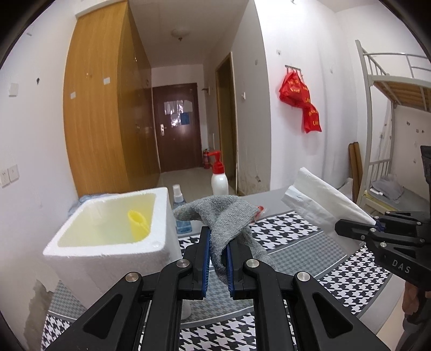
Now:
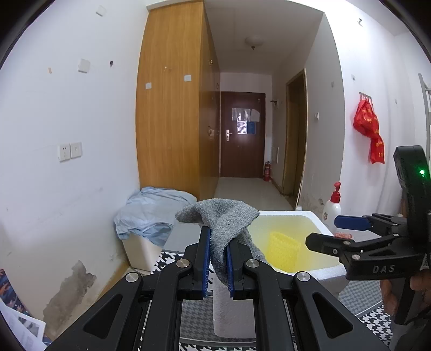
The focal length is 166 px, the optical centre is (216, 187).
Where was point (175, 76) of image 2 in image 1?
[96, 81]
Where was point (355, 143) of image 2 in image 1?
[284, 116]
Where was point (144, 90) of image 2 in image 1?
[69, 100]
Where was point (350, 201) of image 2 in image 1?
[287, 173]
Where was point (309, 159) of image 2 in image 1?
[240, 140]
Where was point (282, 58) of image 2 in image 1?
[211, 46]
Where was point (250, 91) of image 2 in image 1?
[181, 83]
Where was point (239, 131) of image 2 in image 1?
[173, 124]
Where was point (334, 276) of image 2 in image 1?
[122, 253]
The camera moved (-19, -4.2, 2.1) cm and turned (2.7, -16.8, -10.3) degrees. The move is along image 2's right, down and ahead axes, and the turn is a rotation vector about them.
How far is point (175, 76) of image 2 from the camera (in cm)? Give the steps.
Match in image 1: (96, 81)
Lens distortion: too large to triangulate
Depth ≈ 114.5 cm
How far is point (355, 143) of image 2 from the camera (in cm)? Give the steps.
Match in image 1: (284, 116)
Lens distortion: too large to triangulate
Depth ≈ 107.2 cm
